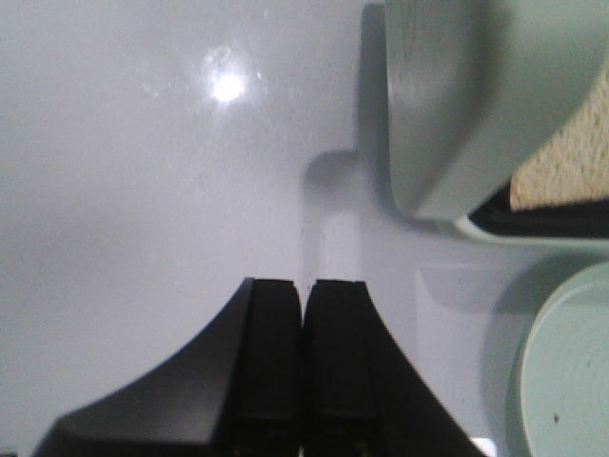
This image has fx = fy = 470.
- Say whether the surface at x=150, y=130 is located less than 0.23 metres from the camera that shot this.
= No
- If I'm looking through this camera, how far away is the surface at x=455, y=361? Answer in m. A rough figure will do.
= 0.32
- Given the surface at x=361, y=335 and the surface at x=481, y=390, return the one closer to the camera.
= surface at x=361, y=335
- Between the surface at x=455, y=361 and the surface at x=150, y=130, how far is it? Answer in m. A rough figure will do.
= 0.27
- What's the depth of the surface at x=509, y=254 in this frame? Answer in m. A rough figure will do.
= 0.35
